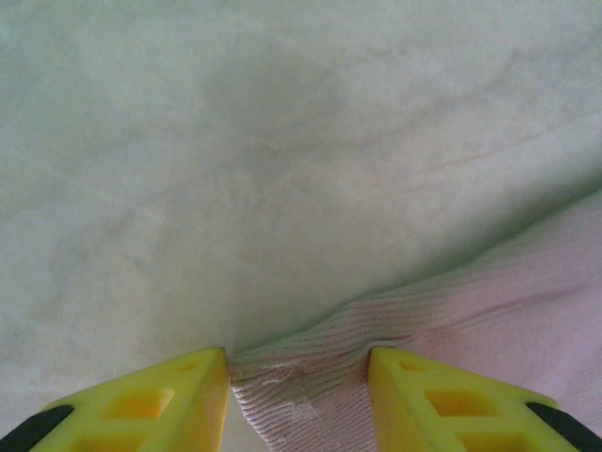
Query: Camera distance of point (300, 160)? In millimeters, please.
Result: about 82 millimeters
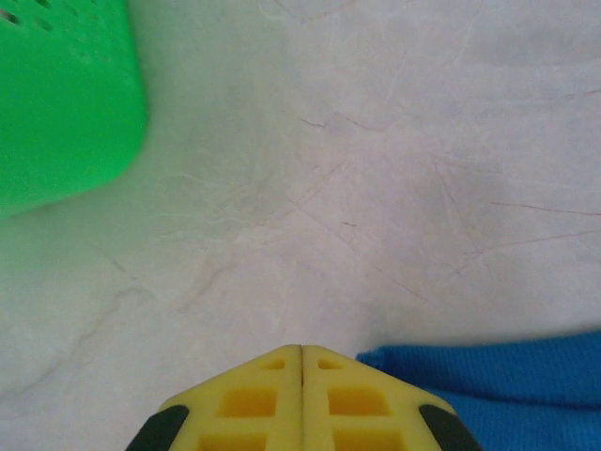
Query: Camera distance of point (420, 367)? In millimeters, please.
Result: about 131 millimeters
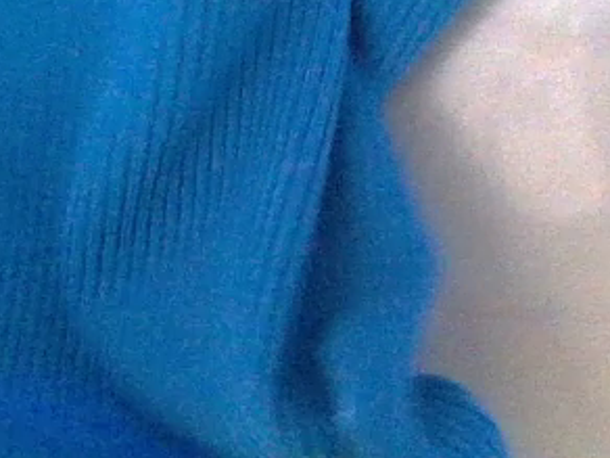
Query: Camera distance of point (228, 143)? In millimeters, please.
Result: about 100 millimeters
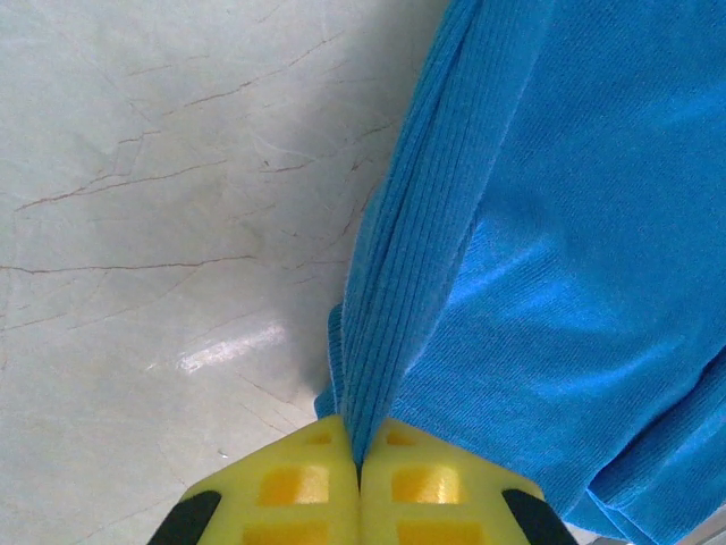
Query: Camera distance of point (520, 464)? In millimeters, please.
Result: about 190 millimeters
